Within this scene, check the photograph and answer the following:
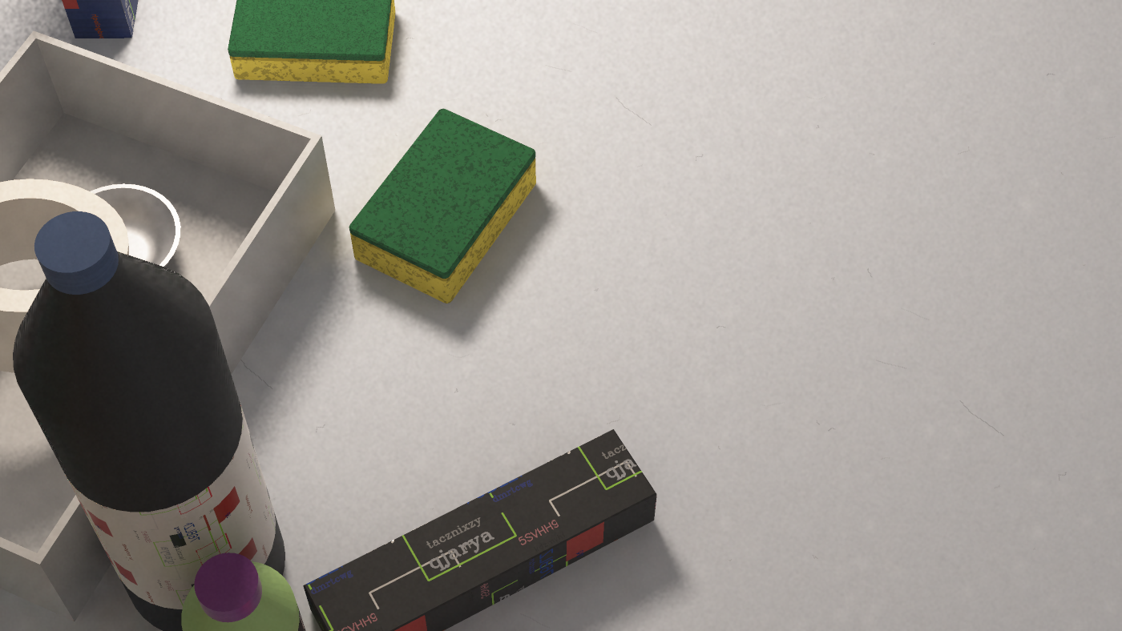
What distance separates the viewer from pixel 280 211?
3.296 ft

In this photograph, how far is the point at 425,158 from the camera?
106.4cm

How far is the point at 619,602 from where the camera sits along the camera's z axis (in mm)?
945

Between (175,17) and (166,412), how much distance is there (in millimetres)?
501

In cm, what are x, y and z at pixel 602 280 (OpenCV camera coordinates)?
(2.5, -2.1, 105.7)

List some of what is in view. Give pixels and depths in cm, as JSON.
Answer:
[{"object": "box", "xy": [490, 544], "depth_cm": 92.5}]

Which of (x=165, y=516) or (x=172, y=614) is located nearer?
(x=165, y=516)

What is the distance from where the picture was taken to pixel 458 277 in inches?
40.91

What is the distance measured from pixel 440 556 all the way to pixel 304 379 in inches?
6.24

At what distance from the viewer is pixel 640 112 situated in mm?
1127

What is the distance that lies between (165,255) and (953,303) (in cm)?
47.7

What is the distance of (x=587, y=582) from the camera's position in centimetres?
95.1

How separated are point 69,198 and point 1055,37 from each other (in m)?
0.646

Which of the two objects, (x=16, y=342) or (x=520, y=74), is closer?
(x=16, y=342)

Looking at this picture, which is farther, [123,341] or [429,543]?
[429,543]

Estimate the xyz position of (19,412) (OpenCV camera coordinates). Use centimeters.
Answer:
(-31.3, 5.6, 100.4)

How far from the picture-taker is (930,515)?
3.193 feet

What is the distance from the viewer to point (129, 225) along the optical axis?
106.9cm
